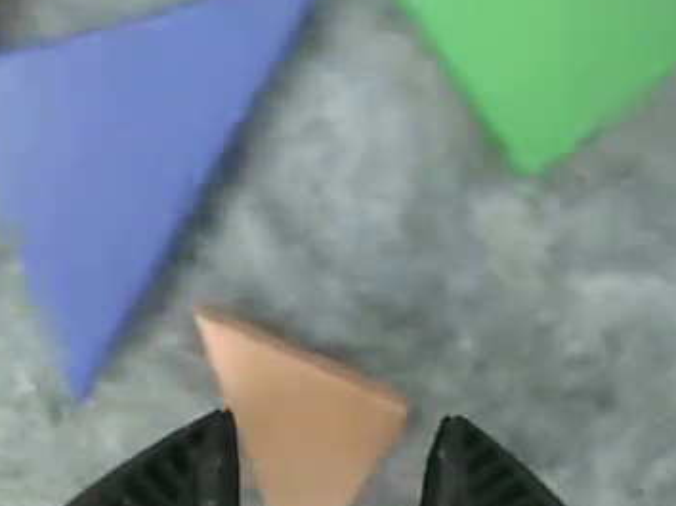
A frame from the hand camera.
the dark blue triangle located at (132, 132) camera depth (cm): 11.7
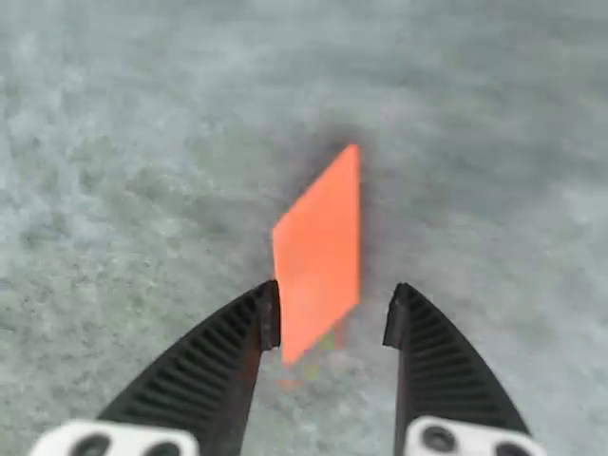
the spot at pixel (598, 396) camera depth (cm): 17.4
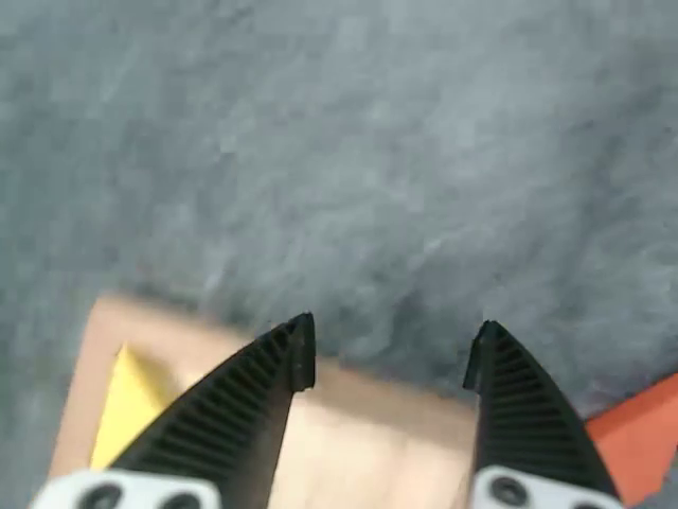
the yellow triangle located at (127, 409) camera depth (cm): 13.1
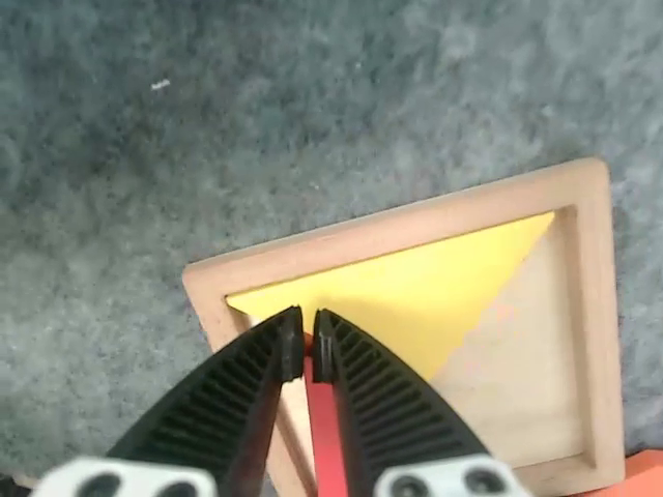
the square wooden tray located at (394, 230) camera depth (cm): 13.8
